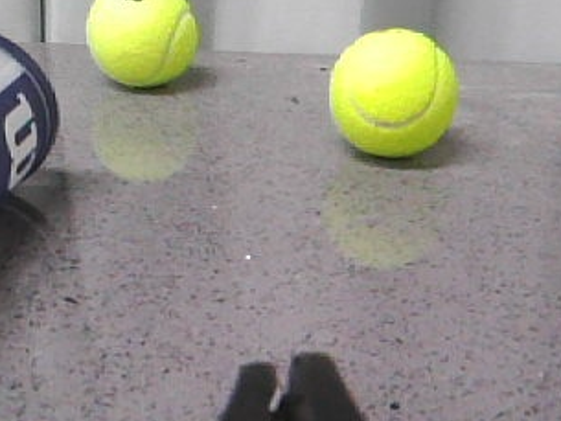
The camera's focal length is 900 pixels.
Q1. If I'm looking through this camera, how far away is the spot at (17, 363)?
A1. The camera is 297 millimeters from the spot at (17, 363).

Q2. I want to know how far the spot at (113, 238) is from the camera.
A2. About 379 millimeters from the camera.

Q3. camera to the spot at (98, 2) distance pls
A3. 545 millimeters, roughly.

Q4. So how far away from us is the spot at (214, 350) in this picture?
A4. 307 millimeters or so.

